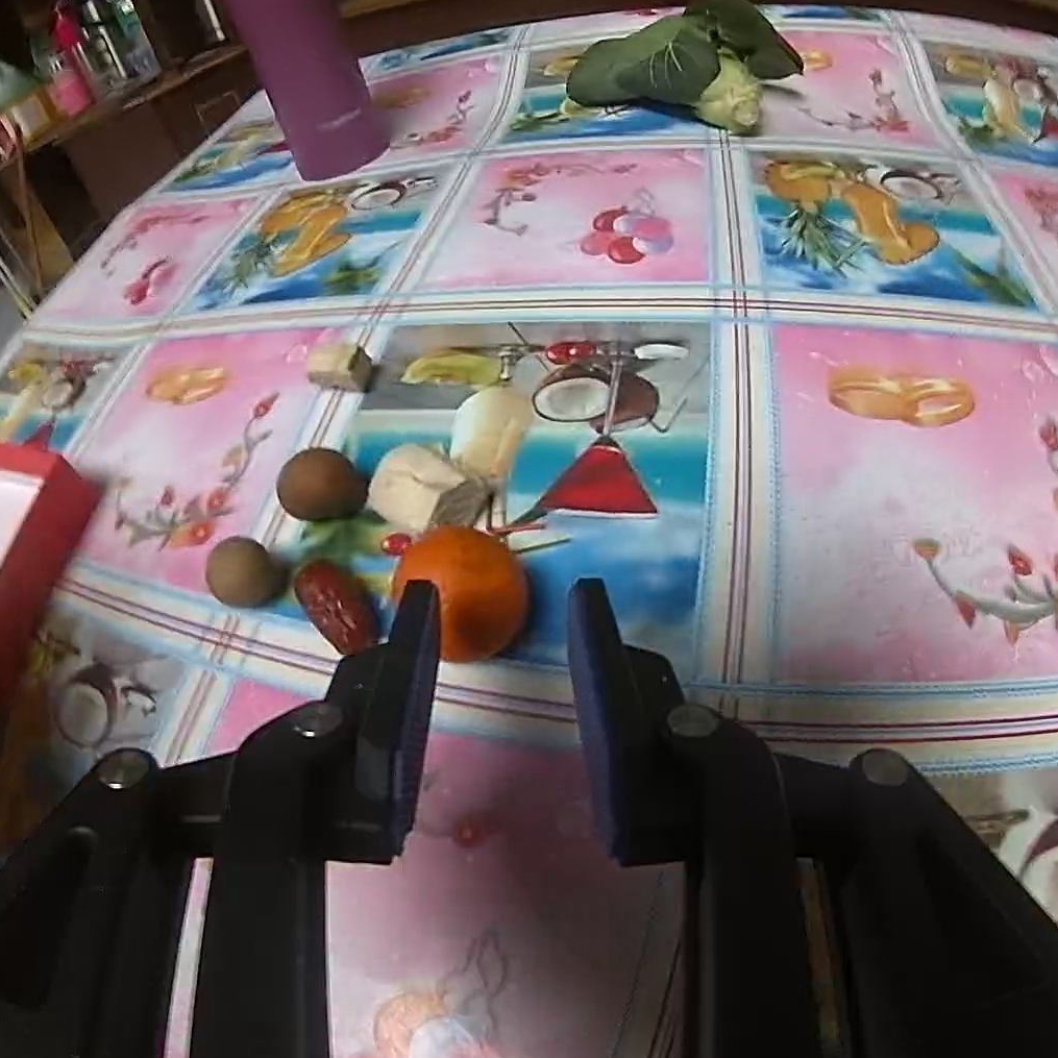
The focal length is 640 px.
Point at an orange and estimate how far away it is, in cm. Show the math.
Position in the image: (481, 584)
Opposite edges: (420, 537), (508, 641)
Apparent size = √((508 − 420)² + (641 − 537)²) = 136 px
Physical size ≈ 3.3 cm
Distance = focal length × physical size ÷ apparent size = 640 × 3.3 ÷ 136 = 15.5 cm
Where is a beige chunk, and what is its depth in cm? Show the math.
Position in the image: (416, 490)
Opposite edges: (402, 530), (447, 460)
Apparent size = √((447 − 402)² + (530 − 460)²) = 83 px
Physical size ≈ 2.3 cm
Distance = focal length × physical size ÷ apparent size = 640 × 2.3 ÷ 83 = 17.7 cm
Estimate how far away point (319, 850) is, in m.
0.060
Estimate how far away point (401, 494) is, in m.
0.173
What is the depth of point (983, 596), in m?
0.132
